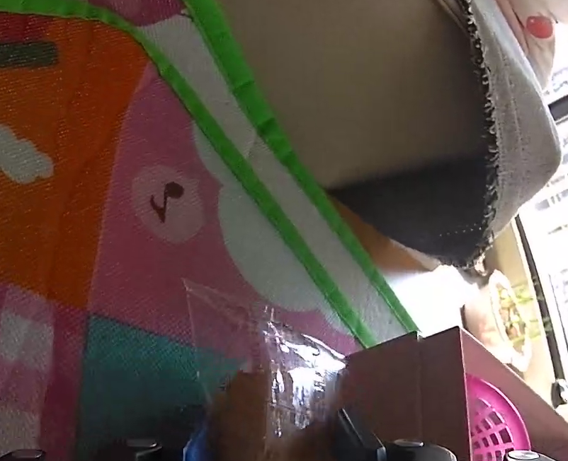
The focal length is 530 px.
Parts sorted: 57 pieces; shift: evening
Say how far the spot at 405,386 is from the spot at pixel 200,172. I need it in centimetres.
11.6 cm
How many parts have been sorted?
57 pieces have been sorted.
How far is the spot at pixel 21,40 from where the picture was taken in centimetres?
16.8 cm
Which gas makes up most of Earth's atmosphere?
Nitrogen makes up most of Earth's atmosphere.
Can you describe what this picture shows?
A colorful patterned mat with green edging lies beside grey frayed fabric, a cardboard box, a pink item with holes and some clear plastic, with bright light coming in on the right.
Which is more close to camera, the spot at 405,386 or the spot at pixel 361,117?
the spot at 405,386
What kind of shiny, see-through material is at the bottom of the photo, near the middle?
Clear plastic
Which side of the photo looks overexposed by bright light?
The right side
